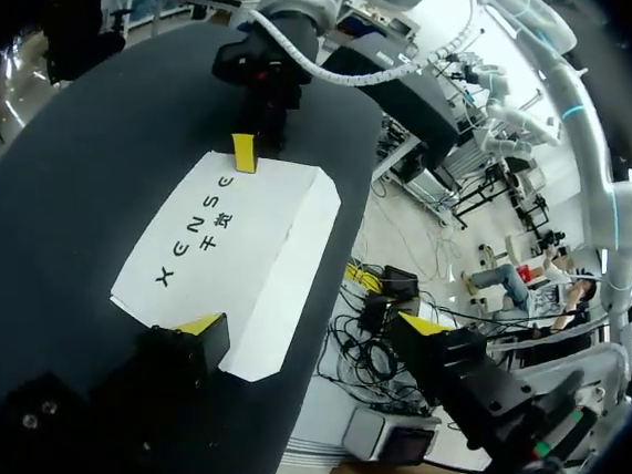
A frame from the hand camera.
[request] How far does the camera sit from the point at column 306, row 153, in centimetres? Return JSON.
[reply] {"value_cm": 37.0}
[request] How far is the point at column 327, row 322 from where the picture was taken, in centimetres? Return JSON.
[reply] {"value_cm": 27.6}
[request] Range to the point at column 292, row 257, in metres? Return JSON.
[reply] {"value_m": 0.177}
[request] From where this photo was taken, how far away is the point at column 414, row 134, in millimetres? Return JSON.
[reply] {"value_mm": 1042}
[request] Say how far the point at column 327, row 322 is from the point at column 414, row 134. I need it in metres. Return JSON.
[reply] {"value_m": 1.109}
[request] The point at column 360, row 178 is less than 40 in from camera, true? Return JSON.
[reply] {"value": true}
